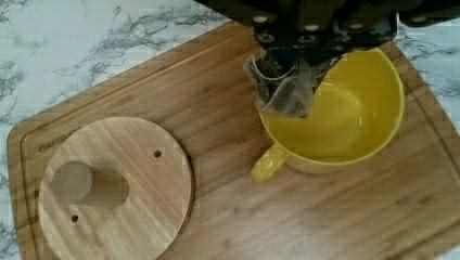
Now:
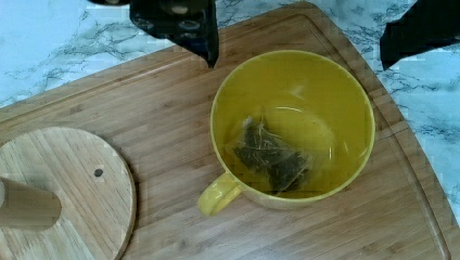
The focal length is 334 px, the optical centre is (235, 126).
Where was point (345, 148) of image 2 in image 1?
[375, 116]
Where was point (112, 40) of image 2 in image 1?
[146, 32]
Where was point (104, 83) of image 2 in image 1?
[147, 74]
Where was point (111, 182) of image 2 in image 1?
[169, 161]
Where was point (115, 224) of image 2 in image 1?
[178, 197]
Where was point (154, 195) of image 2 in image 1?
[205, 170]
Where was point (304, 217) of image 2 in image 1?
[341, 179]
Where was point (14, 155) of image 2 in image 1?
[80, 145]
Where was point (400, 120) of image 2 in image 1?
[421, 85]
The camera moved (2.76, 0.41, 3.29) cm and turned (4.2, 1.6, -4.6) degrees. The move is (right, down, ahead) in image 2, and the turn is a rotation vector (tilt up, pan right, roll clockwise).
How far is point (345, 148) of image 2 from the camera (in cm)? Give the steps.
Match in image 1: (375, 116)
Lens distortion: small
With the camera's turn undone = (375, 116) rotated by (-4.2, -1.6, 4.6) degrees = (364, 151)
Disparity in x = 364 − 345 = 19 px
Pixels from centre = 364 − 235 = 129 px
Depth = (focal length × move right − pixels from centre × move ahead) / disparity = (334 × 2.76 − 129 × 3.29) / 19 = (921.84 − 424.41) / 19 = 497.43 / 19 = 26.2 cm
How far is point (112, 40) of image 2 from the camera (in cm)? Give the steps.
Match in image 1: (146, 32)
Lens distortion: small
With the camera's turn undone = (146, 32) rotated by (-4.2, -1.6, 4.6) degrees = (144, 50)
Disparity in x = 144 − 112 = 32 px
Pixels from centre = 144 − 235 = -91 px
Depth = (focal length × move right − pixels from centre × move ahead) / disparity = (334 × 2.76 − (-91) × 3.29) / 32 = (921.84 − (-299.39)) / 32 = 1221.23 / 32 = 38.2 cm
